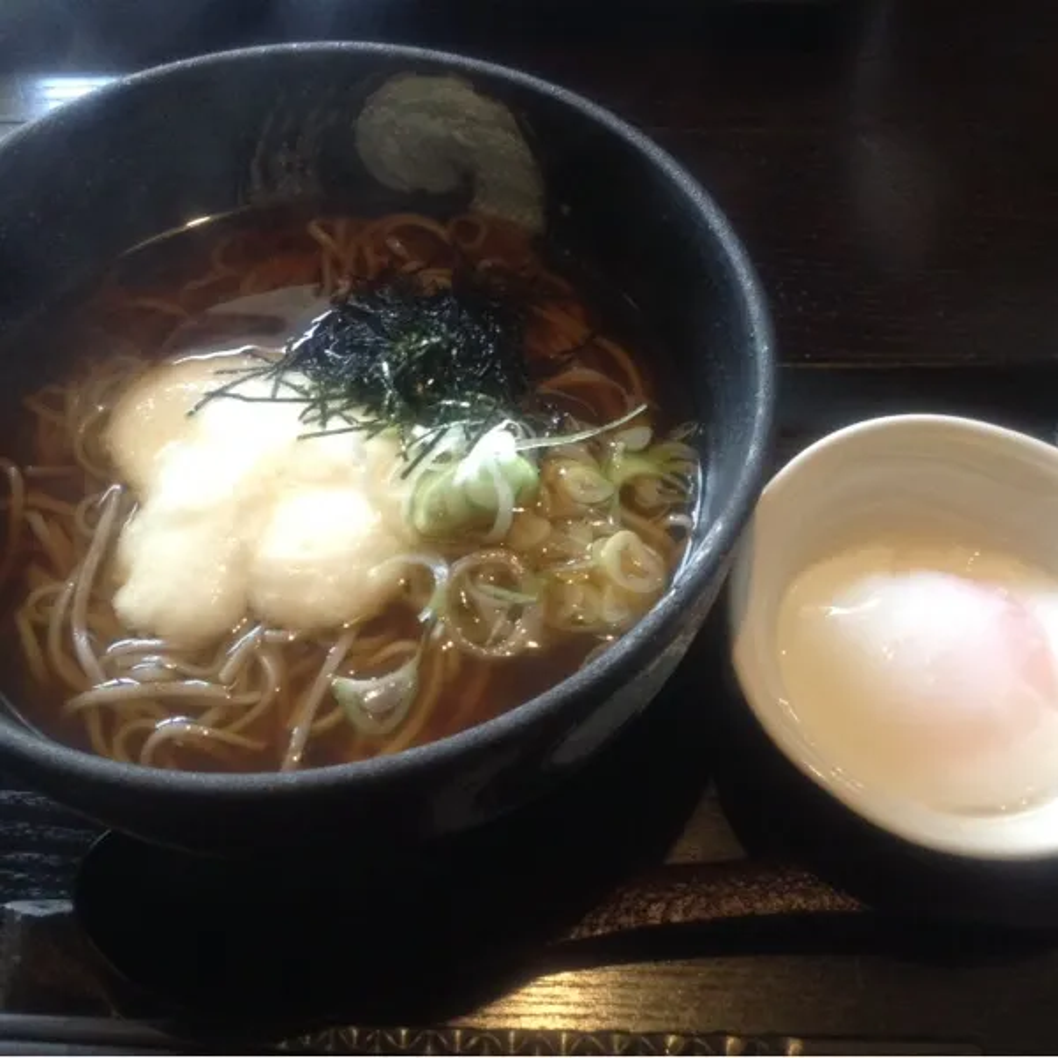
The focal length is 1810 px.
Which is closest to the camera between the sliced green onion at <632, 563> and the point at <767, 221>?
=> The sliced green onion at <632, 563>
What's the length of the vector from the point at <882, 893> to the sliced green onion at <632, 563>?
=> 9.0 cm
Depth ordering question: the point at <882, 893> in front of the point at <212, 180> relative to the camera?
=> Yes
